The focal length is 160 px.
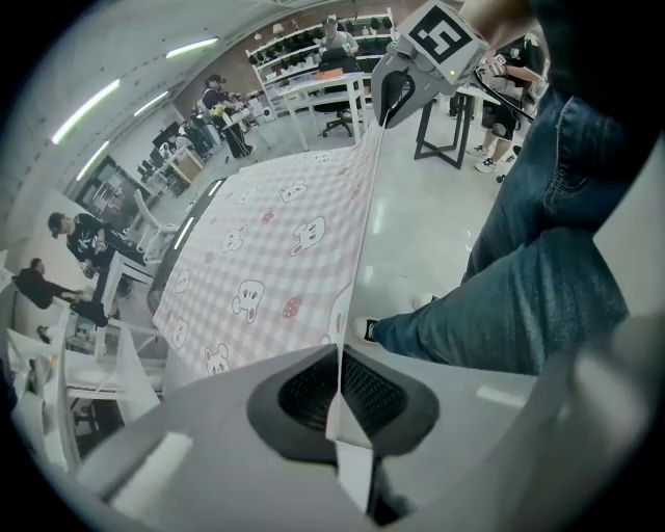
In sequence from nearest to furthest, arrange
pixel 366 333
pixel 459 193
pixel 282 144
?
pixel 366 333 < pixel 459 193 < pixel 282 144

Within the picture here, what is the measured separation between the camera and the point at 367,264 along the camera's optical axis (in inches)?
36.94

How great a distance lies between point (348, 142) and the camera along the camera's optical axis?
5.119ft

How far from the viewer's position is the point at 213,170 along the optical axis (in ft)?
7.234

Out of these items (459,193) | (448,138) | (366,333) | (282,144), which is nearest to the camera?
(366,333)

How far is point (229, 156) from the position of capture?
230.6 cm

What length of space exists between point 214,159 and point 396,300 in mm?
4201

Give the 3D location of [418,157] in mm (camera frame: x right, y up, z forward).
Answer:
(828, 1040, 1214)

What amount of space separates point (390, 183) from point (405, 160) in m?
0.410

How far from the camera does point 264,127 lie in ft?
8.703

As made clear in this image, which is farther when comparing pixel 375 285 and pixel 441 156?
pixel 441 156

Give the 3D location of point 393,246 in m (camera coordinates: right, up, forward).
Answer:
(0.386, 0.118, 0.946)

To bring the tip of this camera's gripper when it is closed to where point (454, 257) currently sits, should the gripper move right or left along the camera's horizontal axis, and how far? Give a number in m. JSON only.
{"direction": "right", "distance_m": 0.753}

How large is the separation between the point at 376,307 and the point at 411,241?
0.477 m

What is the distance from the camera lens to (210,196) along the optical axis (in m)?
0.521

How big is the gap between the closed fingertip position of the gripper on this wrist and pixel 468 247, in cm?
113.6

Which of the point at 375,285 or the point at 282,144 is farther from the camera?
the point at 282,144

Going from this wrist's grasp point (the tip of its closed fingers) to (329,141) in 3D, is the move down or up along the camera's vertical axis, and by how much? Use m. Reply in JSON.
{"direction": "up", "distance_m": 1.600}

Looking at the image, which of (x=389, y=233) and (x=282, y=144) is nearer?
(x=389, y=233)

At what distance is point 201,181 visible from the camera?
218.3cm

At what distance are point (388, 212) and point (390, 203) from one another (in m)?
0.096

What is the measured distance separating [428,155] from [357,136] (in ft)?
2.355

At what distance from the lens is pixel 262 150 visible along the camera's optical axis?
6.570ft

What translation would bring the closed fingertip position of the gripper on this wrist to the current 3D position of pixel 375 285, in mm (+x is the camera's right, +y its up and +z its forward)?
(245, -61, 774)

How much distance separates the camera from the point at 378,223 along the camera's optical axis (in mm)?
1030

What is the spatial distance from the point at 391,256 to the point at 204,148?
5.157 metres

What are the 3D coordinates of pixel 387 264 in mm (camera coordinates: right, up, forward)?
(331, 6, 912)
